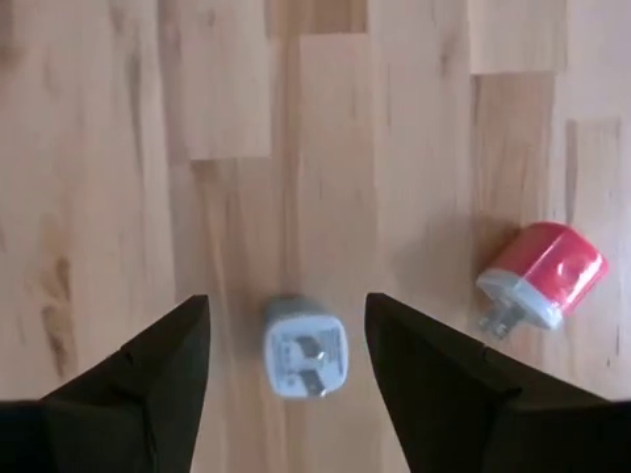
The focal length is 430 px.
Operator: Please, the length of the red plug block seen at (539, 273) (cm)? Digits only.
Robot: 5.2
Operator: Tell me the distance between the camera and the small teal-grey plug block seen at (305, 344). Answer in cm. Digits only.
Robot: 15.2
Operator: Give me the range from the camera to the red plug block seen at (539, 273). Answer in cm. Digits only.
Robot: 16.2
